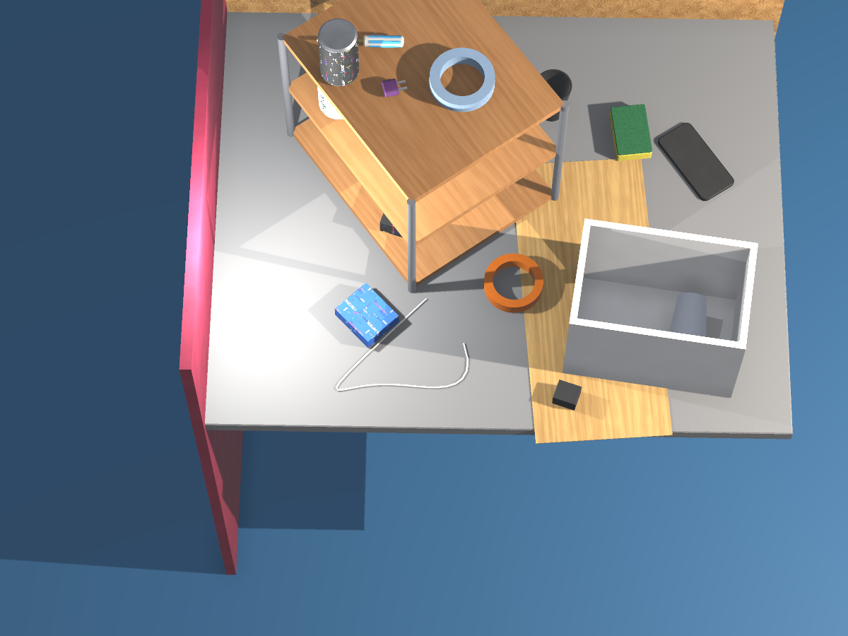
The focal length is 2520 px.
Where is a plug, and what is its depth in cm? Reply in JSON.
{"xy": [391, 87], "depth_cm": 427.1}
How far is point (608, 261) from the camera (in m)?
4.458
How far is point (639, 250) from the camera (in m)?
4.396
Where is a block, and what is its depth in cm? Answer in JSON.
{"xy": [567, 394], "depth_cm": 441.8}
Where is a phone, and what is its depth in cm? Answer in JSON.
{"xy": [695, 162], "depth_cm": 462.5}
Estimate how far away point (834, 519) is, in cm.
523.3
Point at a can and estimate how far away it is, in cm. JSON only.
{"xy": [338, 51], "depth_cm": 418.1}
